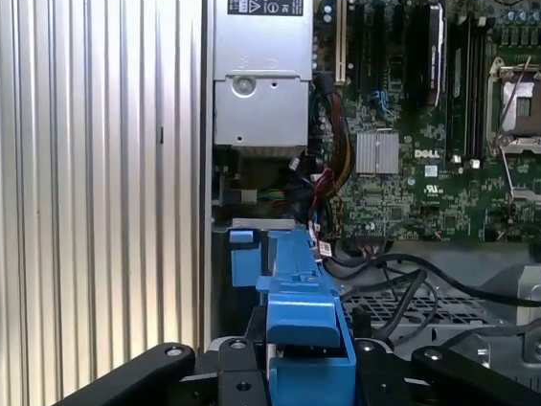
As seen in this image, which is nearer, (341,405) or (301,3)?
(341,405)

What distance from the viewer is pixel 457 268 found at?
42.2 centimetres

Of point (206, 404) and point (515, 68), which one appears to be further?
point (515, 68)

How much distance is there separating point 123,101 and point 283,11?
0.234 metres

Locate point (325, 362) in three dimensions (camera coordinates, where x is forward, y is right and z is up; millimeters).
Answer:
(101, 15, -42)

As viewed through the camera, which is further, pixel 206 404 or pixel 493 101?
pixel 493 101

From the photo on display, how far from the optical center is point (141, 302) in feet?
1.374

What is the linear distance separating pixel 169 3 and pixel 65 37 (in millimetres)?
119

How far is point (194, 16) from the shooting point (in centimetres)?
41.2

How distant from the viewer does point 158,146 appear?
41.7 centimetres

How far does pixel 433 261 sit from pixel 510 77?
0.211 m

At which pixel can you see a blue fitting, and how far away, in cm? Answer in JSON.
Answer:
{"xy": [244, 256], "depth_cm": 26.6}

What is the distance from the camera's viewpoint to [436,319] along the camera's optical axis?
342mm

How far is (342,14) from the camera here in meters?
0.383

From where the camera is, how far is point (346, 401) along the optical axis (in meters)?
0.099

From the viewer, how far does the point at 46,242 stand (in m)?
0.412

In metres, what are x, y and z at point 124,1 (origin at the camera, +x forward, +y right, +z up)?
(0.409, -0.159, 0.220)

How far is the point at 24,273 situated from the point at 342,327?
427 millimetres

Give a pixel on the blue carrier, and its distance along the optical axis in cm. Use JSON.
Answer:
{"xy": [307, 324], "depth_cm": 10.4}
